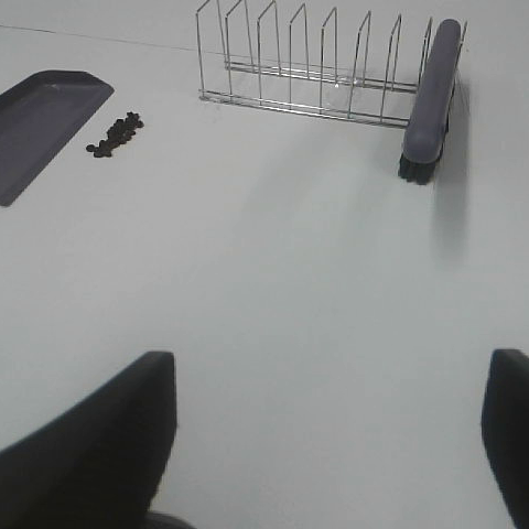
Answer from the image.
Question: which way in the cam pic up or down so the jaws face the brush near <429, 99>
Answer: Up

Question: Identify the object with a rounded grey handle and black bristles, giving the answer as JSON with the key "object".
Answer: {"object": "brush"}

Question: In which lateral direction, left or right, does the brush near <429, 99> sit relative to the gripper?
Answer: Right

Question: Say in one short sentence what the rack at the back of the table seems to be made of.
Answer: The rack seems to be made of metal wire.

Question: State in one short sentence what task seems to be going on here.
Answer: The robot seems to be about to sweep the small dark pieces on the table into a dustpan.

